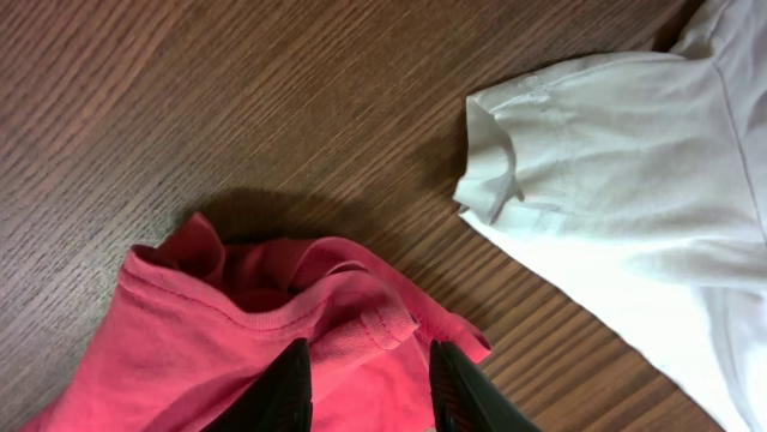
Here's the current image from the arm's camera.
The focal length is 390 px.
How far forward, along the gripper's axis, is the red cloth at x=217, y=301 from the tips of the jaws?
3.3 cm or so.
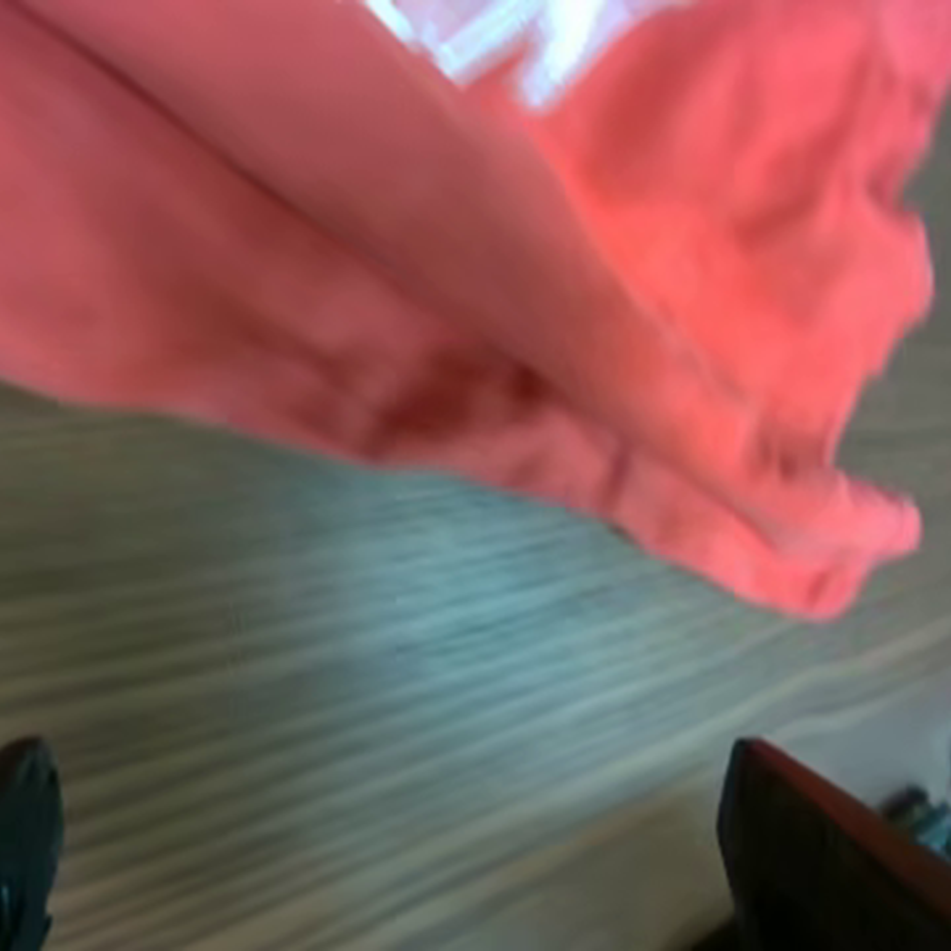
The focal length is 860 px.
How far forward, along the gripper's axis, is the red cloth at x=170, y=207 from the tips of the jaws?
7.4 cm or so.
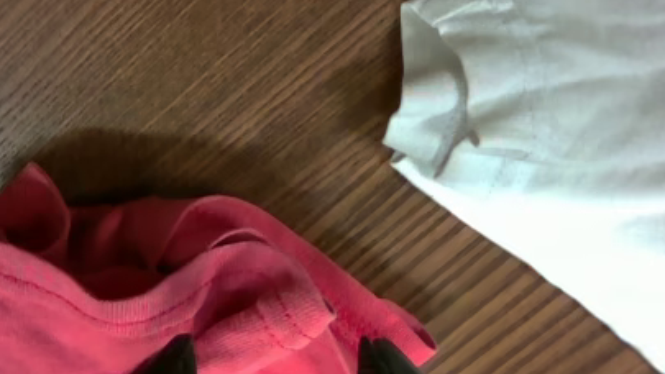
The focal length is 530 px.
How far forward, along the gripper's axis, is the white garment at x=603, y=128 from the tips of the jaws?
6.3 cm or so.
